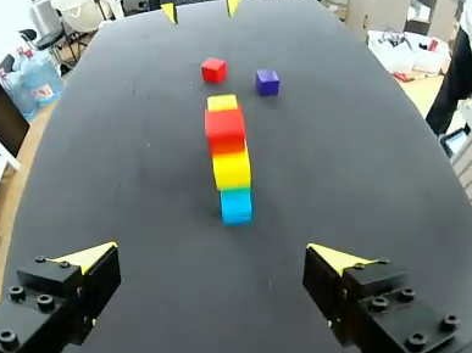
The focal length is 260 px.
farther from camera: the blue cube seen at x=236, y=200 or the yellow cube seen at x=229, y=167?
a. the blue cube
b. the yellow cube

a

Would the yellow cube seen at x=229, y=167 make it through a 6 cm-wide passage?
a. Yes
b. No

a

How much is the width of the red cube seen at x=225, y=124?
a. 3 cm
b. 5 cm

a

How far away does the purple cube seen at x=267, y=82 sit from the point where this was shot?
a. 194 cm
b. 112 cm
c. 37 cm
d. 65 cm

c

